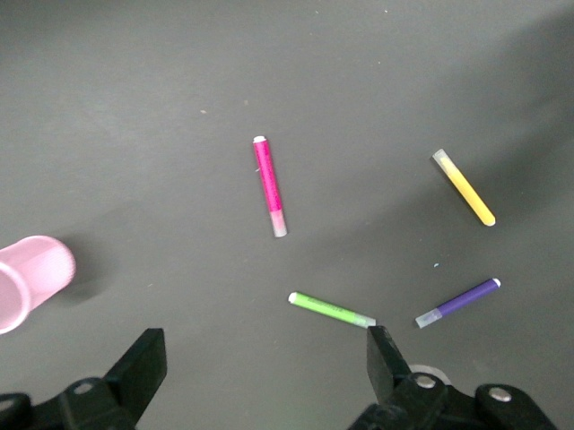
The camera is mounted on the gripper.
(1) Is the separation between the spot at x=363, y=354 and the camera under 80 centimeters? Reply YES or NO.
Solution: YES
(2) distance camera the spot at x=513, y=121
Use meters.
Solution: 0.461 meters
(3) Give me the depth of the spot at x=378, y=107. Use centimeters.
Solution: 44.7 centimeters
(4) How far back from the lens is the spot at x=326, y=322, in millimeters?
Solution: 512 millimeters
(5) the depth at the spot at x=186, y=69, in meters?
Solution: 0.423 meters
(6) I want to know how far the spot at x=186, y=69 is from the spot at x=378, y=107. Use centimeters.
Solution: 24.4 centimeters
